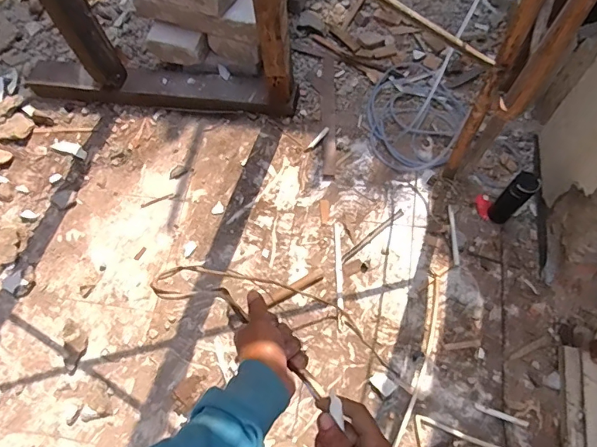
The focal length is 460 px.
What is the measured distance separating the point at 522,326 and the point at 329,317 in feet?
1.820

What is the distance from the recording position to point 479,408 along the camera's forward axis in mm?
1263

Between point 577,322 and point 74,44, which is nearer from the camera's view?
point 577,322

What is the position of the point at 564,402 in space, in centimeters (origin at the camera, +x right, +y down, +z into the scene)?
(71.0, 47.7, 122.2)

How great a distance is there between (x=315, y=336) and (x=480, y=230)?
617 millimetres

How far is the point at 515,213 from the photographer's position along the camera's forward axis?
1.449 meters

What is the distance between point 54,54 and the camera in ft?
6.140

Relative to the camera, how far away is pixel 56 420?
1.323 meters

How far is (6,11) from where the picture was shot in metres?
1.981

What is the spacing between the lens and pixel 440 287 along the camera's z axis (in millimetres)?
1388

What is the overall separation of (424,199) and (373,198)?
0.162 m

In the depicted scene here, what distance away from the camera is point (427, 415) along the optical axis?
1.255 meters

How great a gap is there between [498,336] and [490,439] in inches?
10.92

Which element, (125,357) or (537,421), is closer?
(537,421)

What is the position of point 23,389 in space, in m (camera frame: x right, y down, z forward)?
(-0.819, 0.496, 1.364)

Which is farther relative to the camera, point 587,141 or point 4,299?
point 4,299

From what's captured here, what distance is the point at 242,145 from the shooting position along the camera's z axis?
1.644m

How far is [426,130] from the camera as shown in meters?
1.592

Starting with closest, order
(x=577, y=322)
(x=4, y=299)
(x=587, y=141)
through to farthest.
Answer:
(x=587, y=141) < (x=577, y=322) < (x=4, y=299)

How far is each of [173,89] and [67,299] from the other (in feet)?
2.723

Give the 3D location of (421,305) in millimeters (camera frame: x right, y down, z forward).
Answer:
(368, 245, 1374)

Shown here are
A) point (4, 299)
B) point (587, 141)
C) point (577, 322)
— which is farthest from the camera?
point (4, 299)

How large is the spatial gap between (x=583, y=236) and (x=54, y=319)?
5.095 feet
